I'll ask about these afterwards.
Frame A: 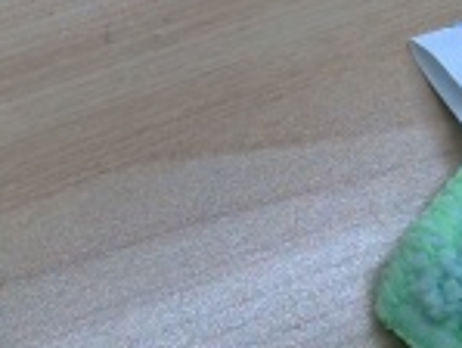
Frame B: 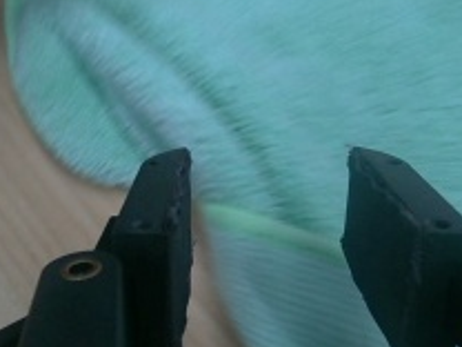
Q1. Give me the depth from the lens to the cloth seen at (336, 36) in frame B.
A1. 20.4 centimeters

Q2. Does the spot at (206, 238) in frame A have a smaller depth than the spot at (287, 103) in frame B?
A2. Yes

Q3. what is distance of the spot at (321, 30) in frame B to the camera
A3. 20.6 centimeters

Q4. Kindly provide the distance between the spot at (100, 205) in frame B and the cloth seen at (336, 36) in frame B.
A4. 11.9 centimeters

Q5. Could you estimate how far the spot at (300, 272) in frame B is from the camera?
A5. 16.2 centimeters

